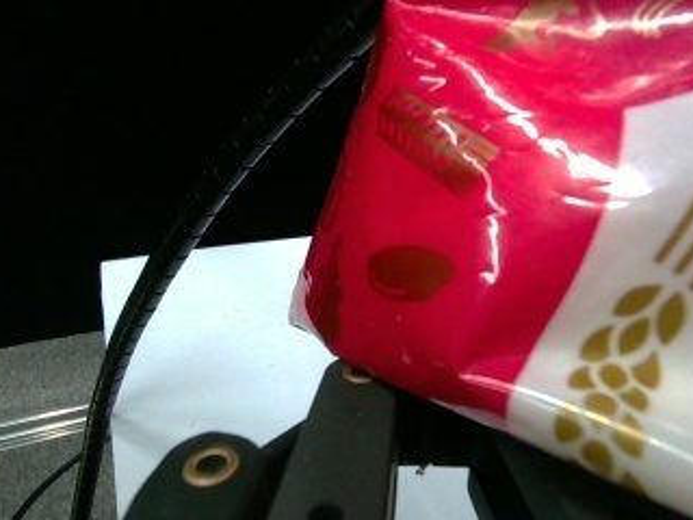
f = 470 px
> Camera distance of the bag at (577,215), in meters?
0.059 meters
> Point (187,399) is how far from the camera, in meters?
0.268 meters
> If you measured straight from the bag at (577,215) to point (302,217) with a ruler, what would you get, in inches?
39.3 inches
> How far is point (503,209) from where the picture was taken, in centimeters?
6.2 centimeters
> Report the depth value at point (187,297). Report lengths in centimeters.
35.9 centimeters
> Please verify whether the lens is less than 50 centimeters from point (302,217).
no
